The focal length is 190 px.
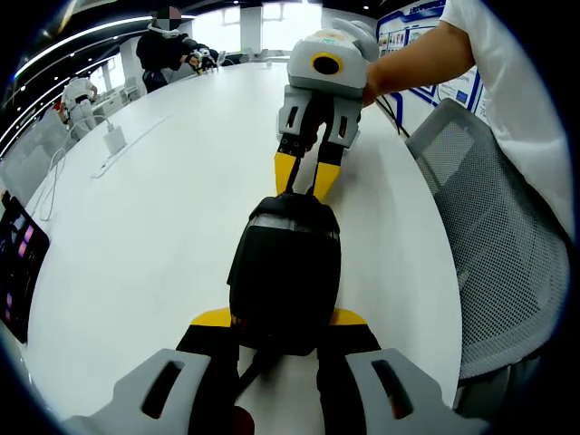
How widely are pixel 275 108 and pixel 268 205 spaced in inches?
15.58

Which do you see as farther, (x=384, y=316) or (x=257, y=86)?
(x=257, y=86)

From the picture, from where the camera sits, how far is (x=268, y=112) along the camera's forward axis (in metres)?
0.369

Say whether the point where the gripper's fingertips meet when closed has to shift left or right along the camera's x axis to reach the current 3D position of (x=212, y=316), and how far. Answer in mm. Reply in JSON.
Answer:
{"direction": "left", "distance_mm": 42}

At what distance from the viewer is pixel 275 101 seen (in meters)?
0.424

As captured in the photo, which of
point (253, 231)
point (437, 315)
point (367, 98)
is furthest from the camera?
point (367, 98)

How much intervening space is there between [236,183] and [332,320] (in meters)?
0.181

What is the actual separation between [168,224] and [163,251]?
0.033 meters

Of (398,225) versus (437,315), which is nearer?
(437,315)

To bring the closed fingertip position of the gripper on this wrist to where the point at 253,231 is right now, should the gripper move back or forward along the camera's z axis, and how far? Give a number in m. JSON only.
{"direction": "back", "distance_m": 0.040}

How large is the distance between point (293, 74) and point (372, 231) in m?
0.176

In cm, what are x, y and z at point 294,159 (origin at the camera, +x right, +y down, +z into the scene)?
(0.9, -6.0, 18.1)

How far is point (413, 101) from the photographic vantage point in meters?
1.778

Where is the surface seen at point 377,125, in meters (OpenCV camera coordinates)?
(0.217, -0.224, 0.373)

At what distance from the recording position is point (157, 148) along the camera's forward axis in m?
0.278

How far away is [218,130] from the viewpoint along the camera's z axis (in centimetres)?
30.8

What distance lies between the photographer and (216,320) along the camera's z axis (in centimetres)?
8.6

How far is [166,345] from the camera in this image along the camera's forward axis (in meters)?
0.104

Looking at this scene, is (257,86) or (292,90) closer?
(292,90)

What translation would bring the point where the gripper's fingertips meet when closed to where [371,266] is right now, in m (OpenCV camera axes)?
(0.074, -0.016, 0.043)

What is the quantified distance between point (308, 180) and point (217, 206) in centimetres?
11.1

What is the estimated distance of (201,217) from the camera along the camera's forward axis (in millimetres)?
184

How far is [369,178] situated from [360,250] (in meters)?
0.117

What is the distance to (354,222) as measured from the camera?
0.189m

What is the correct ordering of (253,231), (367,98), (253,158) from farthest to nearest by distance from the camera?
1. (253,158)
2. (367,98)
3. (253,231)

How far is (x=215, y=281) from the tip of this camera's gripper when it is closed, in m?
0.068

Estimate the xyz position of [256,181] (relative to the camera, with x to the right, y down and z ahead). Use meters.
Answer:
(-0.035, -0.046, 0.221)
